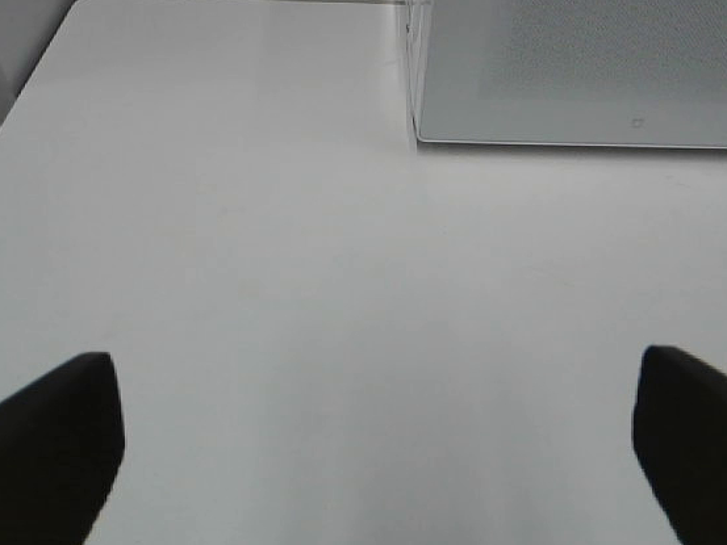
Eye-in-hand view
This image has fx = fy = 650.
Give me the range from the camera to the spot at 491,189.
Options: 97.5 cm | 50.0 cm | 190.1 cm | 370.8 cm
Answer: 50.0 cm
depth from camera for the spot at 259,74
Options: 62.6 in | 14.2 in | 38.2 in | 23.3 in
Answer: 23.3 in
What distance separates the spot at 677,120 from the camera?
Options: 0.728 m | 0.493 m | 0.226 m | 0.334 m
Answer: 0.493 m
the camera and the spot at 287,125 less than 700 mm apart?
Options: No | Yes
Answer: Yes
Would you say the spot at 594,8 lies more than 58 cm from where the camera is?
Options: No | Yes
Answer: No
